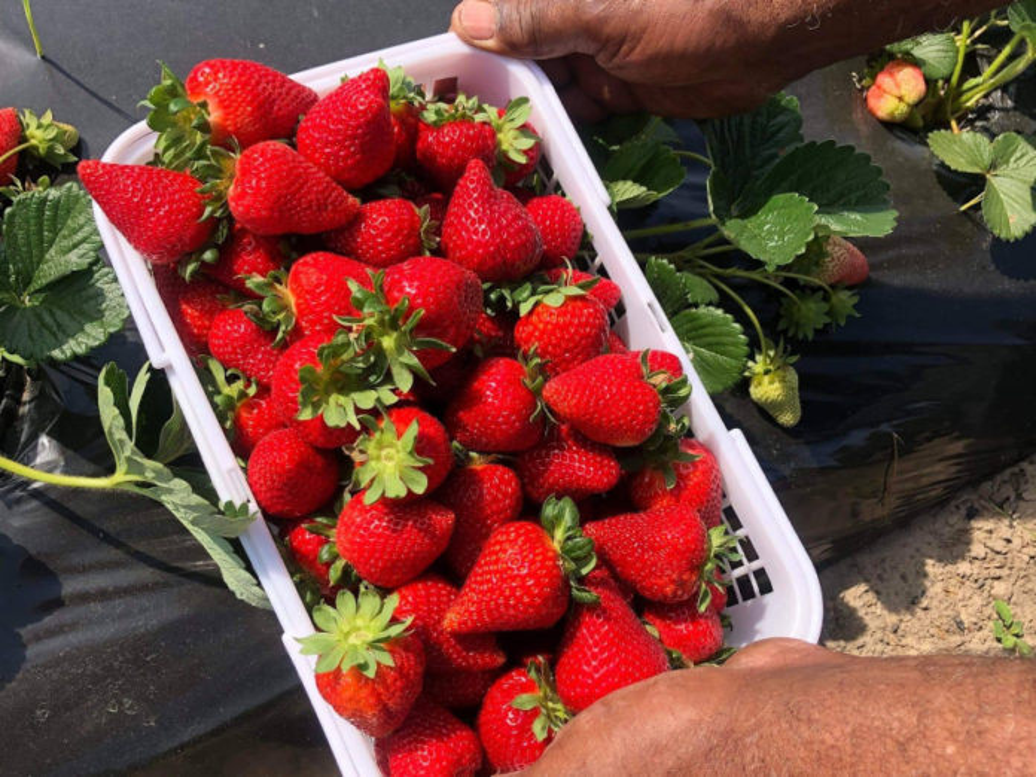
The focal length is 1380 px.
**Question:** From this vantage point, how far off is the point at [835, 352]? In m, please. Round it.
**Answer:** 0.72

**Question:** How far does the strawberry green calyx at [355, 633] sit from the green stem of plant at [669, 228]? In m, please. Round it.
**Answer:** 0.30

**Question:** Say whether the white plastic basket at [642, 326] sits closer to the lens than the strawberry green calyx at [355, 633] does.
**Answer:** no

**Question:** How much distance separates the camera from the green leaf at [774, 229]? In m, please. Round it.
**Answer:** 0.62

**Question:** Depth of the point at [222, 97] from the viewer? In m, please. Round it.
**Answer:** 0.51

**Question:** Is the camera more than 0.48 meters away from the green stem of plant at [669, 228]?
**Answer:** yes

